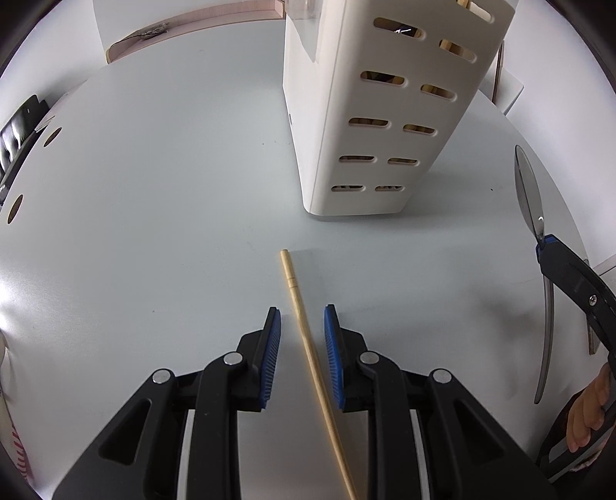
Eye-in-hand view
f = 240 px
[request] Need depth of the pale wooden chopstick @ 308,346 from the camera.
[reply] 5.3 inches or so.
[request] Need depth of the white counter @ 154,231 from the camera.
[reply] 6.3 inches or so.
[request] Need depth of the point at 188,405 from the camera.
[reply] 2.6 inches or so.
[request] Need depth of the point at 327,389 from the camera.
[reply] 4.9 inches or so.
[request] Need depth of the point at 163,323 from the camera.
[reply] 5.4 inches or so.
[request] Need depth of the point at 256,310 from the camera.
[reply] 5.7 inches or so.
